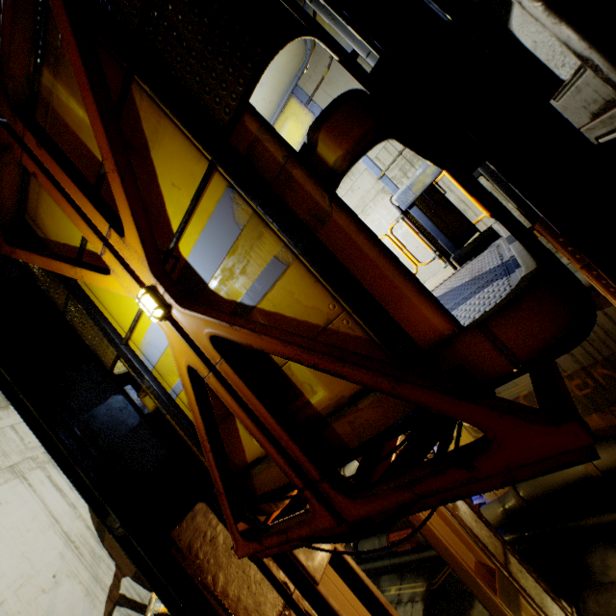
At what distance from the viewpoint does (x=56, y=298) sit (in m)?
2.65

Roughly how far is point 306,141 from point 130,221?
1074 mm

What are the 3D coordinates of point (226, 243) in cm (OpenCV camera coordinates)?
(-43, -35, 164)

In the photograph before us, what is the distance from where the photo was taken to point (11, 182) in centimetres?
223

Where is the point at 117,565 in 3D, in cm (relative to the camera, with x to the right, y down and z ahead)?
(-383, 519, 621)

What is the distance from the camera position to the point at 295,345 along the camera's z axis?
144cm

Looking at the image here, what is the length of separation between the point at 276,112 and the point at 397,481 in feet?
14.7

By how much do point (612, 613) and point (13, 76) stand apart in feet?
42.6

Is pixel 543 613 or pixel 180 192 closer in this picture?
pixel 180 192

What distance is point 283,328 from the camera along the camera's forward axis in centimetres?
165

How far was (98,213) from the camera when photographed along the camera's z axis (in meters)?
1.80

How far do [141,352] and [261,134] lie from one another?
184 cm

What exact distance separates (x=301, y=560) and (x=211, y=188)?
3.38 meters

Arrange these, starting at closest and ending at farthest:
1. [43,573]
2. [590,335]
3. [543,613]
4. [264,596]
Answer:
[264,596] → [543,613] → [43,573] → [590,335]

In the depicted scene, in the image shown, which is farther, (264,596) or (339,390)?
(264,596)

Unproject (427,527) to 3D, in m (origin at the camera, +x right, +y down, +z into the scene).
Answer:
(1.67, 3.06, 4.29)

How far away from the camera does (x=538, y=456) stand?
43.1 inches

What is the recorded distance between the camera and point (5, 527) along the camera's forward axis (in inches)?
205

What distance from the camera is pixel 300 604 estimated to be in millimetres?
2768

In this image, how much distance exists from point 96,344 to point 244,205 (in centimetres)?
197

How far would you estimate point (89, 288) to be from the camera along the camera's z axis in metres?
2.40

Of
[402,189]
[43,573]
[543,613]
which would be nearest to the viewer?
[402,189]

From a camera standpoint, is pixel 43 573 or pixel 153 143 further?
pixel 43 573
